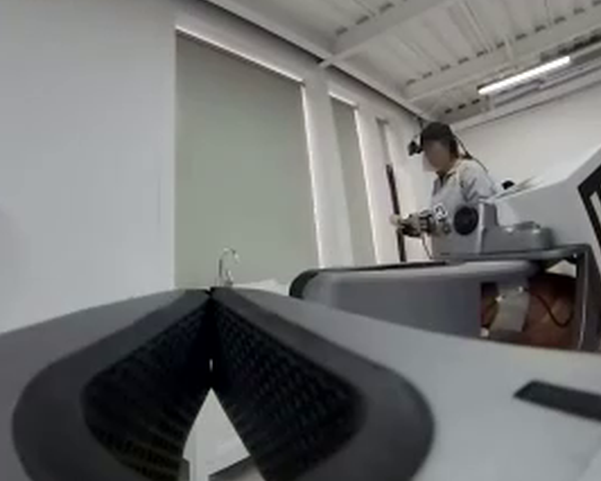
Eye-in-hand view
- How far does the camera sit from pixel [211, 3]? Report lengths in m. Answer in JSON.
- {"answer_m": 2.07}
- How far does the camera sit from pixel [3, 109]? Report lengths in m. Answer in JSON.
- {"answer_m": 1.04}
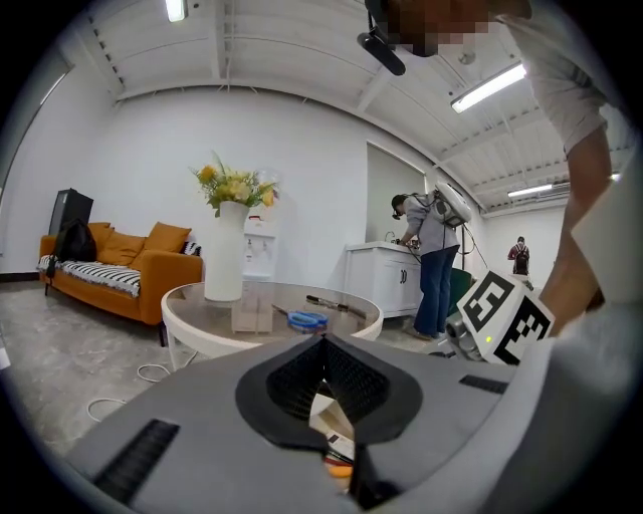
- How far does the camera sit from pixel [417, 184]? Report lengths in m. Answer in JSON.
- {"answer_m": 2.35}
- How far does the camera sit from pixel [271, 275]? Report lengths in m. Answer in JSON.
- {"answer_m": 1.09}
